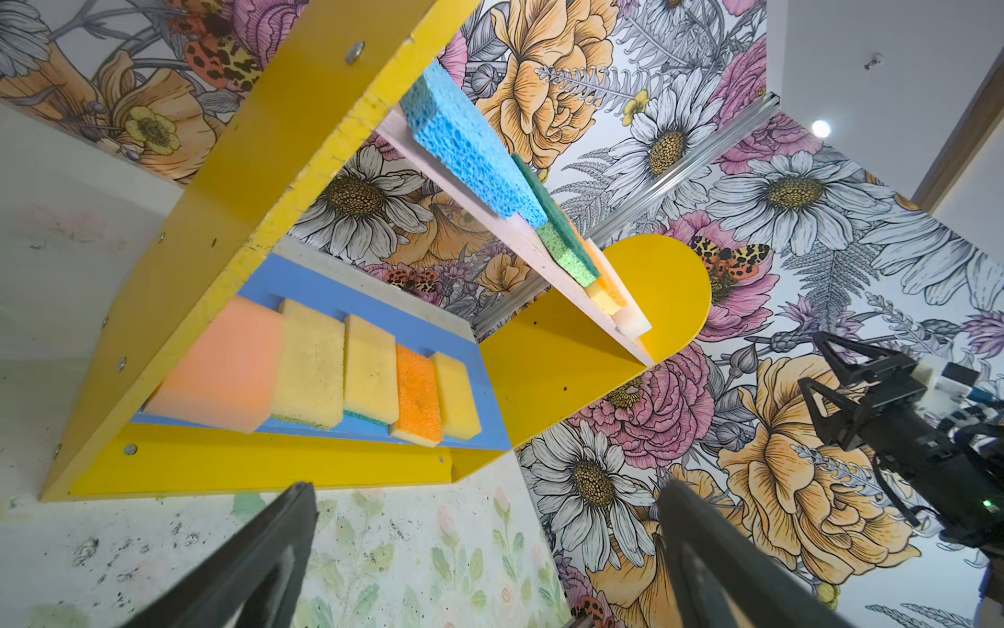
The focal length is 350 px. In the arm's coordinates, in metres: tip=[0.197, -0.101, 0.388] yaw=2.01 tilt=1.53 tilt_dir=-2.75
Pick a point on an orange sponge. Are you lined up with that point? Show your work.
Orange sponge: pixel (214, 391)
Going straight down, the gripper lands: below the image
Offset right in the image ≈ -0.062 m
Offset up in the image ≈ 0.139 m
Image right, in the arm's axes = (cos(yaw), sin(yaw)) = (cos(2.01), sin(2.01)) = (-0.425, 0.905)
Image up, in the arm's axes = (-sin(yaw), cos(yaw)) = (-0.905, -0.425)
Move = offset right × image right + offset up × image up = -0.062 × (-0.425, 0.905) + 0.139 × (-0.905, -0.425) = (-0.099, -0.115) m
Target = tip + move = (0.197, -0.101) + (-0.099, -0.115) = (0.098, -0.216) m
Length of the move = √((-0.099)² + (-0.115)²) = 0.152 m
Lined up (within 0.02 m)? 0.152 ≥ 0.02, so no
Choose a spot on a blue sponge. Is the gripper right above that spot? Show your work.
Blue sponge: pixel (447, 123)
Going straight down, the gripper lands: below the image
Offset right in the image ≈ -0.069 m
Offset up in the image ≈ 0.110 m
Image right, in the arm's axes = (cos(yaw), sin(yaw)) = (cos(2.01), sin(2.01)) = (-0.425, 0.905)
Image up, in the arm's axes = (-sin(yaw), cos(yaw)) = (-0.905, -0.425)
Move = offset right × image right + offset up × image up = -0.069 × (-0.425, 0.905) + 0.110 × (-0.905, -0.425) = (-0.070, -0.109) m
Target = tip + move = (0.197, -0.101) + (-0.070, -0.109) = (0.127, -0.210) m
Length of the move = √((-0.070)² + (-0.109)²) = 0.130 m
Lined up (within 0.02 m)? 0.130 ≥ 0.02, so no
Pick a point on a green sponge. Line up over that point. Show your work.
Green sponge: pixel (559, 236)
Going straight down, the gripper lands: below the image
Offset right in the image ≈ 0.044 m
Offset up in the image ≈ 0.208 m
Image right, in the arm's axes = (cos(yaw), sin(yaw)) = (cos(2.01), sin(2.01)) = (-0.425, 0.905)
Image up, in the arm's axes = (-sin(yaw), cos(yaw)) = (-0.905, -0.425)
Move = offset right × image right + offset up × image up = 0.044 × (-0.425, 0.905) + 0.208 × (-0.905, -0.425) = (-0.207, -0.049) m
Target = tip + move = (0.197, -0.101) + (-0.207, -0.049) = (-0.010, -0.150) m
Length of the move = √((-0.207)² + (-0.049)²) = 0.213 m
Lined up before the move (within 0.02 m)? 0.213 ≥ 0.02, so no
